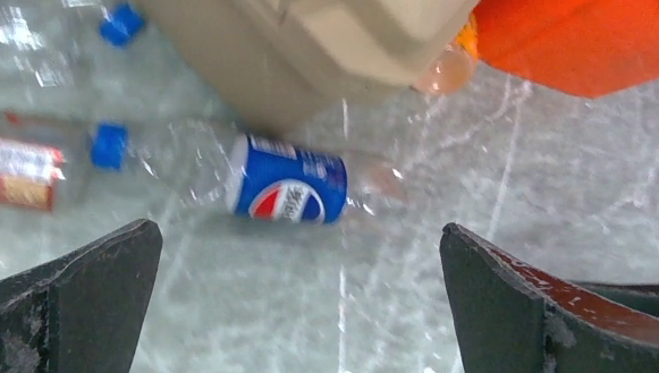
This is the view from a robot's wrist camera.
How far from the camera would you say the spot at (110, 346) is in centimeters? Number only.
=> 11.4
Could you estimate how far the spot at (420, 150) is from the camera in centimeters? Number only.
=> 47.0
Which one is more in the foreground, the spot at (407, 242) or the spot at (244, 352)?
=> spot at (244, 352)
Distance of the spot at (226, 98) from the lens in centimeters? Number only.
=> 38.5
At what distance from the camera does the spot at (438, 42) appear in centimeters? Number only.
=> 23.8
